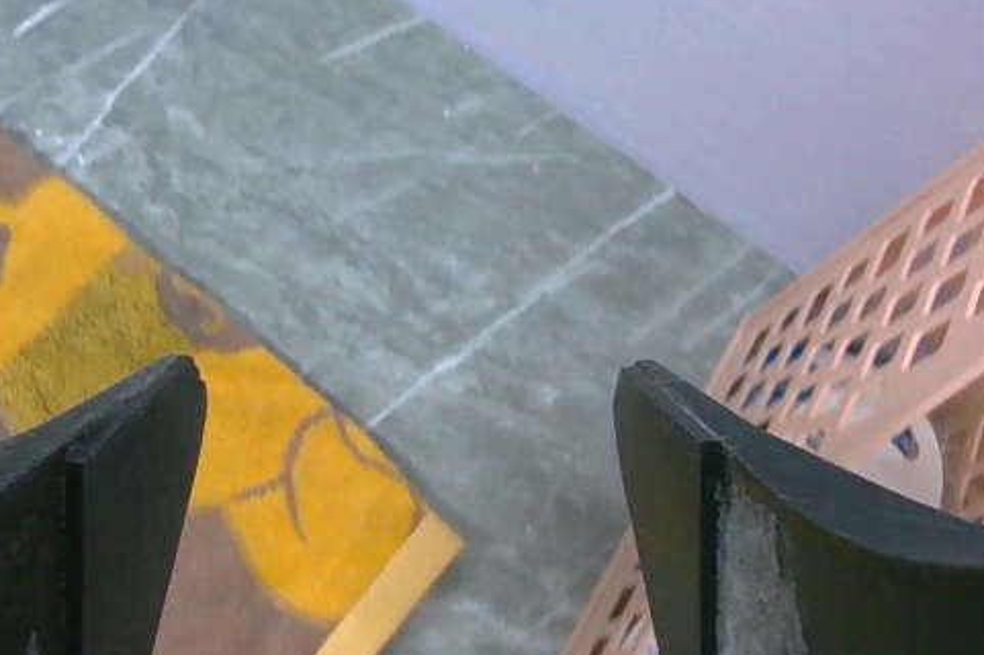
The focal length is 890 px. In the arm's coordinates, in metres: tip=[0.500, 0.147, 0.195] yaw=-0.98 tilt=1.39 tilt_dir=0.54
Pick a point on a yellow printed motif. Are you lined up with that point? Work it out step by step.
Yellow printed motif: at (314, 500)
Where the gripper would land if it went straight down: (285, 579)
Error right in the image ≈ 0.008 m
Error up in the image ≈ 0.027 m
Image right, in the arm's axes = (cos(yaw), sin(yaw)) = (cos(-0.98), sin(-0.98)) = (0.557, -0.830)
Image up, in the arm's axes = (-sin(yaw), cos(yaw)) = (0.830, 0.557)
Move = error right × image right + error up × image up = 0.008 × (0.557, -0.830) + 0.027 × (0.830, 0.557) = (0.027, 0.008) m
Goal = tip + move = (0.500, 0.147) + (0.027, 0.008) = (0.527, 0.155) m
Distance to move = √(0.027² + 0.008²) = 0.028 m
Lined up (within 0.02 m)? 0.028 ≥ 0.02, so no
